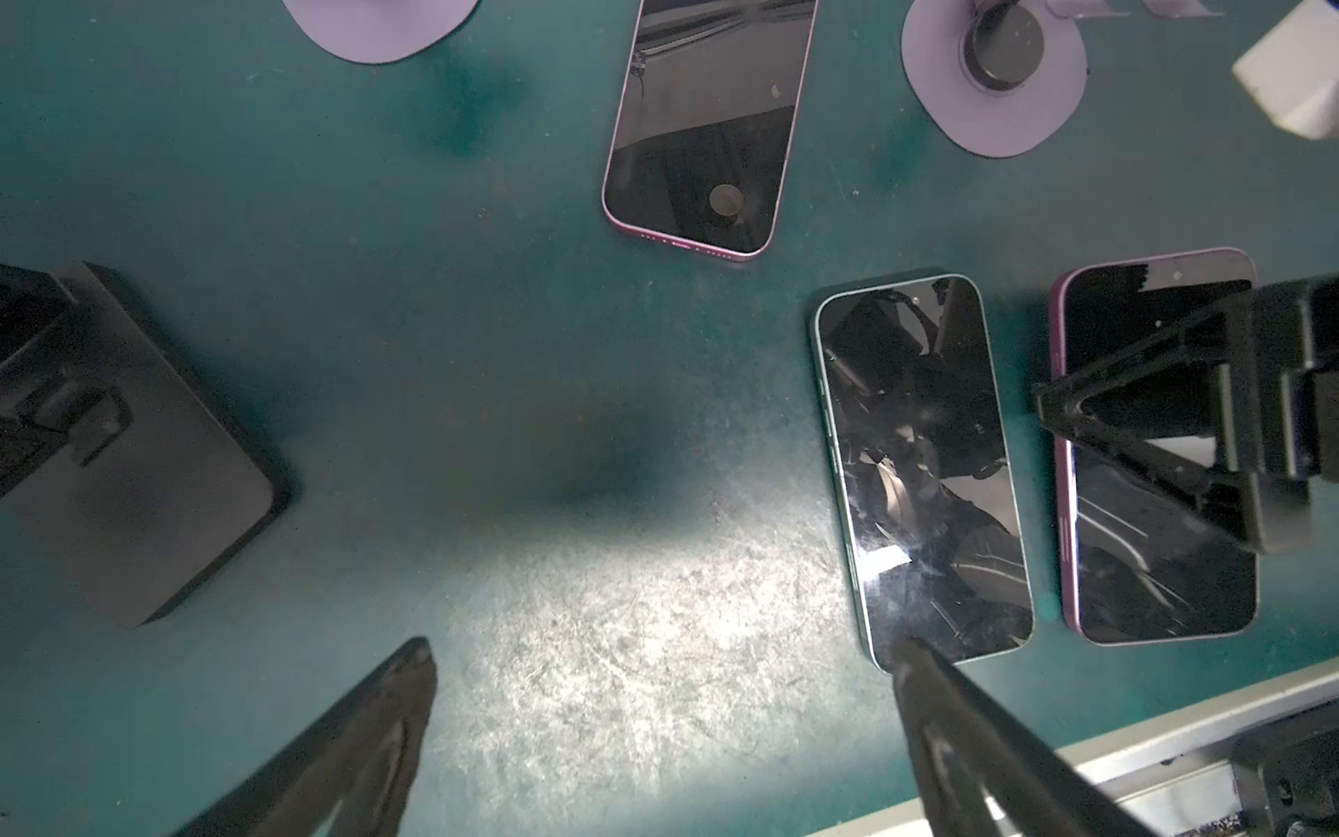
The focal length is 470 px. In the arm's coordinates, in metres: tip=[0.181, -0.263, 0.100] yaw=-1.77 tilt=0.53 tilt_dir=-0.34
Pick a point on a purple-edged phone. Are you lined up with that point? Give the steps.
Purple-edged phone: at (1155, 573)
Spot straight below the gripper: (637, 553)
Error right in the image: about 0.222 m
Error up in the image: about -0.012 m
Image right, in the arm's axes = (cos(yaw), sin(yaw)) = (cos(-1.77), sin(-1.77)) = (-0.198, -0.980)
Image up, in the arm's axes = (-sin(yaw), cos(yaw)) = (0.980, -0.198)
Move = error right * image right + error up * image up = 0.222 * (-0.198, -0.980) + (-0.012) * (0.980, -0.198) = (-0.056, -0.215) m
New position = tip + move = (0.181, -0.263) + (-0.056, -0.215) = (0.125, -0.478) m
Distance to move = sqrt((-0.056)^2 + (-0.215)^2) = 0.222 m
Lined up (within 0.02 m)? 0.222 >= 0.02, so no
